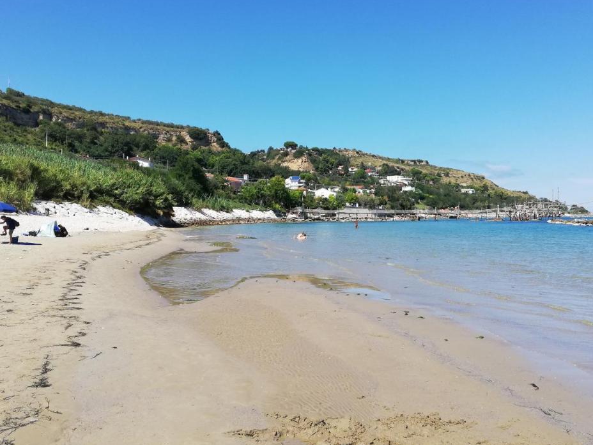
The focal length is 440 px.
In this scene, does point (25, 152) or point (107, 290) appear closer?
point (107, 290)

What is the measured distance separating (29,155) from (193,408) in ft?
148

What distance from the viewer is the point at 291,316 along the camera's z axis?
9.66 m

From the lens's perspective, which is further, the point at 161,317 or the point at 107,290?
the point at 107,290

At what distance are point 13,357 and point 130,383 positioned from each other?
5.08ft

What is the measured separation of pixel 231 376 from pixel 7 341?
3.11 meters

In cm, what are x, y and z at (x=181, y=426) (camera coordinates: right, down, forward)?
(-111, 197, 442)

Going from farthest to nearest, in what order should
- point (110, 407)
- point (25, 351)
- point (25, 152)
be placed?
point (25, 152) → point (25, 351) → point (110, 407)

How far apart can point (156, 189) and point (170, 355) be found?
147 ft

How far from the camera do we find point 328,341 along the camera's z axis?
7894mm

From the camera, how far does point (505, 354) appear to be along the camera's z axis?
24.5ft

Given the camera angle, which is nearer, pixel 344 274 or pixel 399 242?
pixel 344 274

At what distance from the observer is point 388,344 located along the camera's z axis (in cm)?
775

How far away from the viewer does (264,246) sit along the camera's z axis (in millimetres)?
30194

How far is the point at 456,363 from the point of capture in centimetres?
695

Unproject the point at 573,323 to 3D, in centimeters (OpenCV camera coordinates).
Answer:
(605, 220, 972)

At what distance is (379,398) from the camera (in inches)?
216

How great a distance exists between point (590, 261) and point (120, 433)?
2561 cm

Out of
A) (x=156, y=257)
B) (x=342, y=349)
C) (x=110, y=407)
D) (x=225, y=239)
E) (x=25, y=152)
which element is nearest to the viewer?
(x=110, y=407)

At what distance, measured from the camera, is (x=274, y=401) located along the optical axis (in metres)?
5.22

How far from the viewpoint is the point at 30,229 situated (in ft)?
80.8

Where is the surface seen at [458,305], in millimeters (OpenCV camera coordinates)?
(4225, 2166, 11619)

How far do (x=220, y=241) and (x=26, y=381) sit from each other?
28.3 meters
